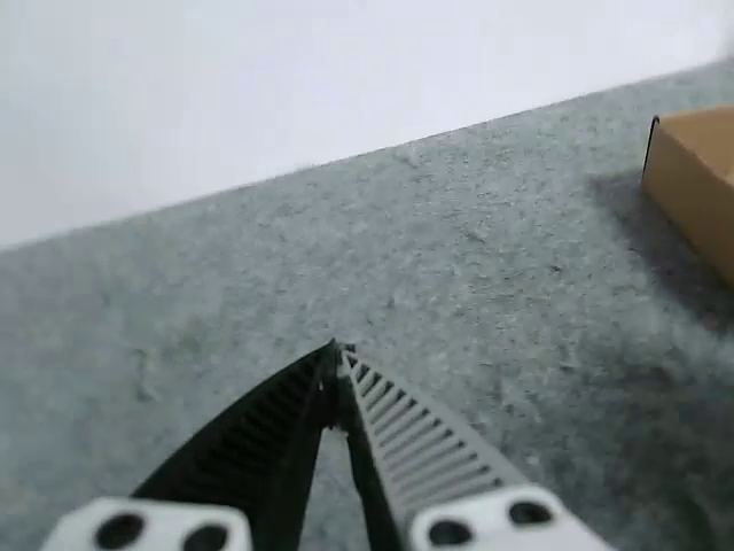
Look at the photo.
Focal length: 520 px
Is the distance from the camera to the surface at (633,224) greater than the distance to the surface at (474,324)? yes
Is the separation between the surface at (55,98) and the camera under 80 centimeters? yes
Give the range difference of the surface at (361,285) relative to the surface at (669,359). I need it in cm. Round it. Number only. 8
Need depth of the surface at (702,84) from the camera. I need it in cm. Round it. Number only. 45
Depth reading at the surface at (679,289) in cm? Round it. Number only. 27
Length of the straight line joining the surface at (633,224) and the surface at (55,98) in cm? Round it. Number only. 41
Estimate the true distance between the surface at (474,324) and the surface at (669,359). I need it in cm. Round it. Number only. 9
